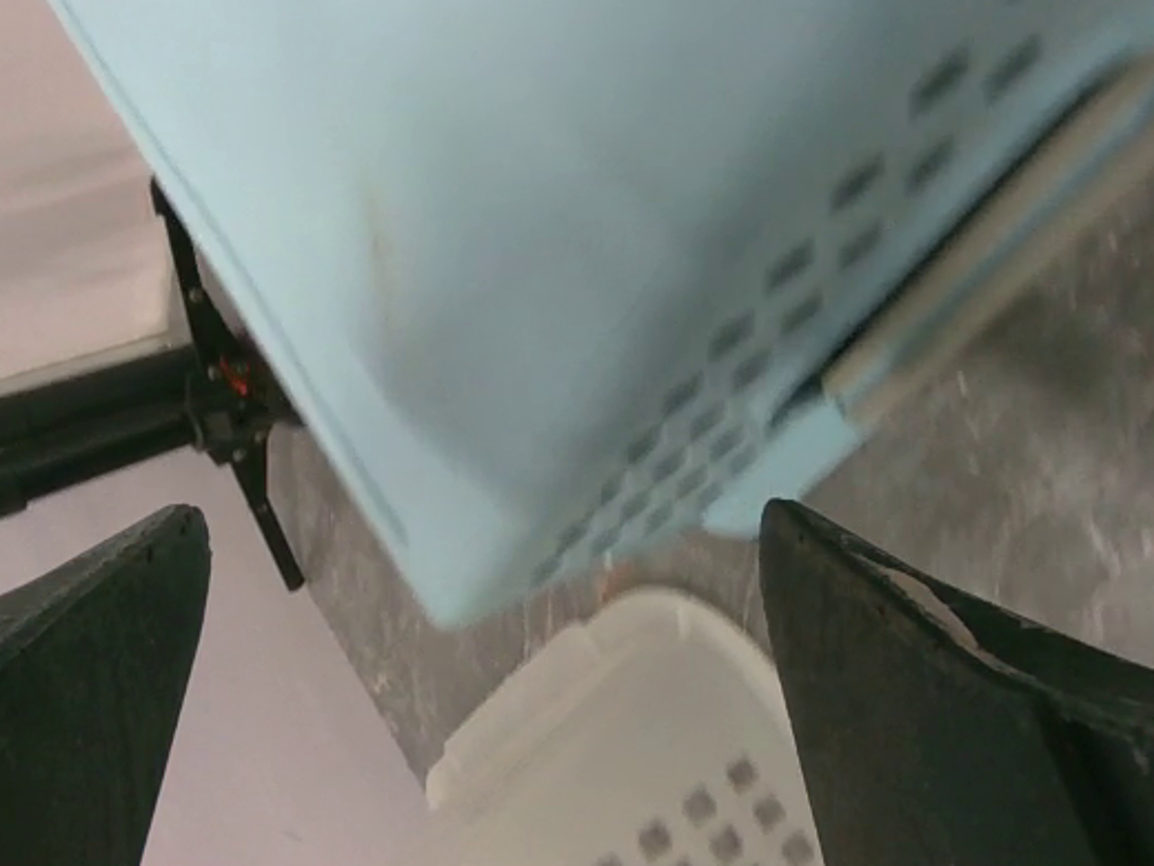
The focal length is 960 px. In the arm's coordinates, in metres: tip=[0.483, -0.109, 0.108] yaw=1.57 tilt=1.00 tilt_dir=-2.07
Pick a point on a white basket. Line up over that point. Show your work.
White basket: pixel (618, 780)
Going straight down, the gripper lands at: (528, 500)
Offset right in the picture: about -0.014 m (measured in the arm's xy plane; from this camera angle, the point appears right of the landing spot)
Offset up in the picture: about -0.103 m
Picture right, in the arm's axes = (cos(yaw), sin(yaw)) = (cos(1.57), sin(1.57)) = (0.001, 1.000)
Picture up, in the arm's axes = (-sin(yaw), cos(yaw)) = (-1.000, 0.001)
Move = offset right * picture right + offset up * picture up = -0.014 * (0.001, 1.000) + (-0.103) * (-1.000, 0.001) = (0.103, -0.014) m
Target = tip + move = (0.483, -0.109) + (0.103, -0.014) = (0.586, -0.123) m
Length of the move = sqrt(0.103^2 + (-0.014)^2) = 0.104 m
Lined up before the move (within 0.02 m)? 0.104 >= 0.02, so no
